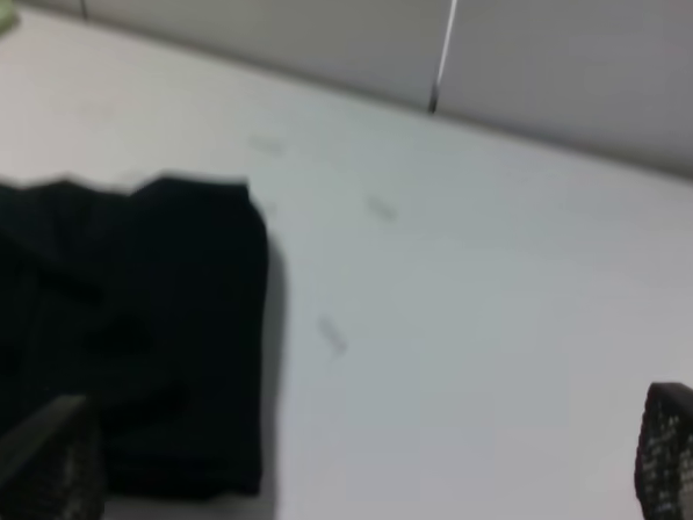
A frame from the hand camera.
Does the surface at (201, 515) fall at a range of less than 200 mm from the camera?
No.

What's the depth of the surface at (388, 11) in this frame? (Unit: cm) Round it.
65

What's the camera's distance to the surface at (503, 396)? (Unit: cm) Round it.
43

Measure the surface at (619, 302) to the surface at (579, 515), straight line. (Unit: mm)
187

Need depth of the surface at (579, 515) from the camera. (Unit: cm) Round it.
38

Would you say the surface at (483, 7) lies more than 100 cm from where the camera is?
No.

